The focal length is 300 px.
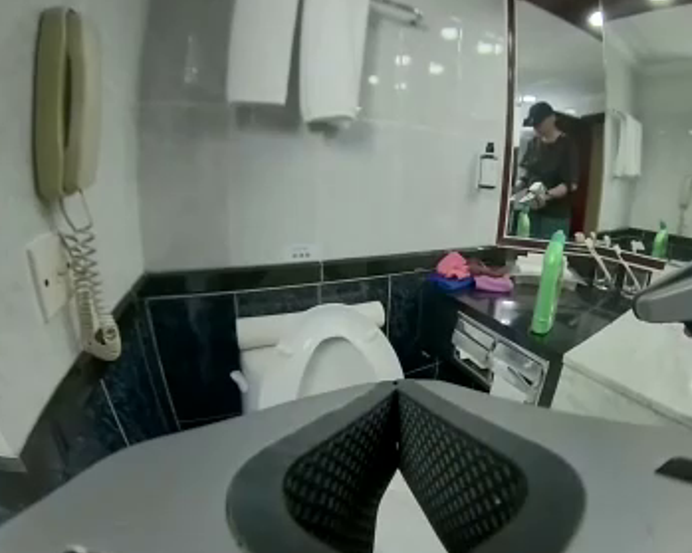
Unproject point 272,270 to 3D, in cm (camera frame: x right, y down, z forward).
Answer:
(-19.7, -1.4, 80.8)

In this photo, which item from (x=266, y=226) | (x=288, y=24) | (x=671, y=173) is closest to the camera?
(x=288, y=24)

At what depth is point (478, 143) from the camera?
2.999 ft

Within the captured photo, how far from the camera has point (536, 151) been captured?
956mm

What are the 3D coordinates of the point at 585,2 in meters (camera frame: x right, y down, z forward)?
(0.925, -1.064, 0.636)

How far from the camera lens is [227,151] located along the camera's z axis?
0.674 metres

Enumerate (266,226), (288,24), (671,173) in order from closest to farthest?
(288,24)
(266,226)
(671,173)

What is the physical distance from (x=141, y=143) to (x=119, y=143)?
11.0cm

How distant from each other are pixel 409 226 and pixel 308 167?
0.367 metres

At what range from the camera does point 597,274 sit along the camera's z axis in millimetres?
854

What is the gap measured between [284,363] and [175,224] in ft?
1.367

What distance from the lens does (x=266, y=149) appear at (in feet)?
2.308

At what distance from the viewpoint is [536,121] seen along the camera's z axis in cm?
91.7

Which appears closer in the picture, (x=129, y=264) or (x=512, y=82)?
(x=129, y=264)

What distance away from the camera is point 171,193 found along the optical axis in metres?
0.663

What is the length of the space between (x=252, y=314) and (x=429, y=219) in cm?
60.9

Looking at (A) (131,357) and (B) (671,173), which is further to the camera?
(B) (671,173)

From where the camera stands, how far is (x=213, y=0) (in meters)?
0.528

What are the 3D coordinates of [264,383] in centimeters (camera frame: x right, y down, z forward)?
(-17.2, 22.6, 62.9)

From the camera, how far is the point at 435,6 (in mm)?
698

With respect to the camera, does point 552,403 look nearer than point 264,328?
Yes

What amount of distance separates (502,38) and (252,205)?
109.1 cm

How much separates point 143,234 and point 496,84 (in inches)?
48.07
